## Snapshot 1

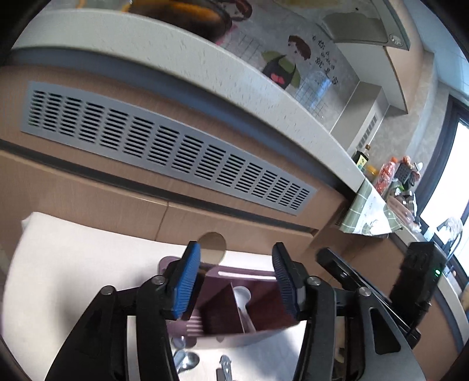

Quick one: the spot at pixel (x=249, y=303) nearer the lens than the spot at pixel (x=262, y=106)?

no

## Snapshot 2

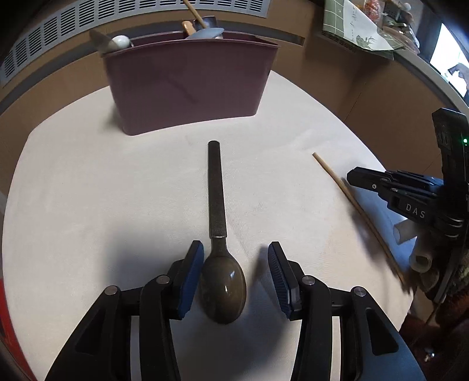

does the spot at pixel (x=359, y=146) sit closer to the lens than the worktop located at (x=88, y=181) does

no

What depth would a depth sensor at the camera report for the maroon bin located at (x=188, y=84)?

154 mm

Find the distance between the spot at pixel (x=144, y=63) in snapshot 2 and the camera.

114 mm

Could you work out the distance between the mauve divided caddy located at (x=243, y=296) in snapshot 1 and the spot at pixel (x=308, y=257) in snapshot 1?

469 mm

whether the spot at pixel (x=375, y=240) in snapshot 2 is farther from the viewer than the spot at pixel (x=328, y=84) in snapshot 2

no

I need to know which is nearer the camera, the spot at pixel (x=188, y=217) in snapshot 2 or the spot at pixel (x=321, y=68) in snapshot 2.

the spot at pixel (x=188, y=217) in snapshot 2

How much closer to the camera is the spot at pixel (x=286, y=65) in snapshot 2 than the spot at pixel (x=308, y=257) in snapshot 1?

203 mm

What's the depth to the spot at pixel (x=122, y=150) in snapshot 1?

205 mm

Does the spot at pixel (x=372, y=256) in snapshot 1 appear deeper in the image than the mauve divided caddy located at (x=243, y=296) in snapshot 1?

yes

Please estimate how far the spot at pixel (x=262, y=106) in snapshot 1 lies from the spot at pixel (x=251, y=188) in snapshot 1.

147 mm

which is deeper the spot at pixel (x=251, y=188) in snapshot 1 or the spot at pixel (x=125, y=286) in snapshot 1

the spot at pixel (x=251, y=188) in snapshot 1

